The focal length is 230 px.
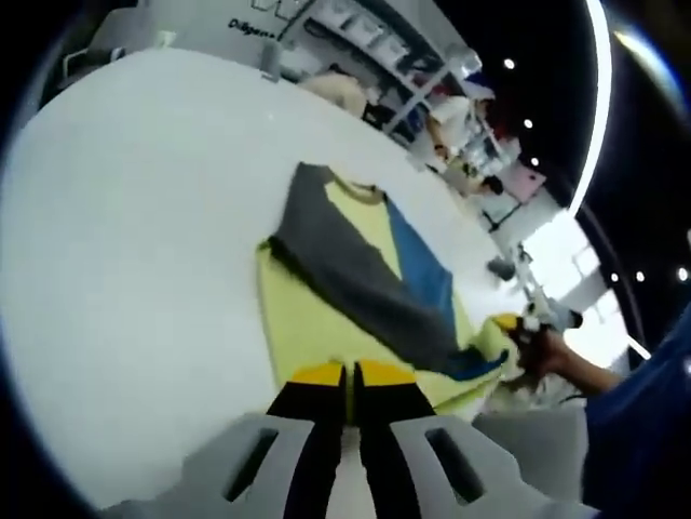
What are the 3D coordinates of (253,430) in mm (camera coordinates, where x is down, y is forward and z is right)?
(50, 49, -29)

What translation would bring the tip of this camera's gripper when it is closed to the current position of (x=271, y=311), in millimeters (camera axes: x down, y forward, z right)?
(-15, 28, -53)

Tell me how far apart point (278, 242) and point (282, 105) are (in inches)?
16.93

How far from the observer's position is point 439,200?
2.859 ft

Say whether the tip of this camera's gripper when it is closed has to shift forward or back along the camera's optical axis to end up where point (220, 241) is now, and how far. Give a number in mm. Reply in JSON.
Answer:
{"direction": "forward", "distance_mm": 42}

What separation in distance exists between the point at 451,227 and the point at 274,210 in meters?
0.663

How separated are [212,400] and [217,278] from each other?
8.8 centimetres

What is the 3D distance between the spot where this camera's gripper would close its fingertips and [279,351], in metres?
0.051

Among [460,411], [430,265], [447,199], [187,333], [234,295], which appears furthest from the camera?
[447,199]

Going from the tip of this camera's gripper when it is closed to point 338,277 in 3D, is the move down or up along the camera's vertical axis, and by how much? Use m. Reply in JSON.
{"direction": "up", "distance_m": 0.037}

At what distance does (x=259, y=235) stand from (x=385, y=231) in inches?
7.81

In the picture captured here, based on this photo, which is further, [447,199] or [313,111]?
[447,199]

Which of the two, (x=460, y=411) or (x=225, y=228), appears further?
(x=460, y=411)

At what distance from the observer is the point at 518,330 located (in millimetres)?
319

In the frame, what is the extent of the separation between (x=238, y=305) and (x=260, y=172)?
0.171 metres

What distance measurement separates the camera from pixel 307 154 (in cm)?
35.0

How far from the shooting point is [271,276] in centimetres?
16.4

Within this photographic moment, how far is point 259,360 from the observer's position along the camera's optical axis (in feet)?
0.450

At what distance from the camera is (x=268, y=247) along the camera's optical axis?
177mm

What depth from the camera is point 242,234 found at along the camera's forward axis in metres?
0.185

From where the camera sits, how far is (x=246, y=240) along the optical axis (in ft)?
0.608

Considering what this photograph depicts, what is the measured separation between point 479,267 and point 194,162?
83.5 cm

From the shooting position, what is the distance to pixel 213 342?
0.123 metres

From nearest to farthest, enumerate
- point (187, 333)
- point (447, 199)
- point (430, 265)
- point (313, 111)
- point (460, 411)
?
point (187, 333) < point (460, 411) < point (430, 265) < point (313, 111) < point (447, 199)

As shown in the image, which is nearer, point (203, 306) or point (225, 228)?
point (203, 306)

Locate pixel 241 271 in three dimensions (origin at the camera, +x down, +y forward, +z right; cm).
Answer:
(0.9, 16.6, -8.6)

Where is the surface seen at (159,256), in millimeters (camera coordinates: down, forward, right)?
(-3, 122, -138)
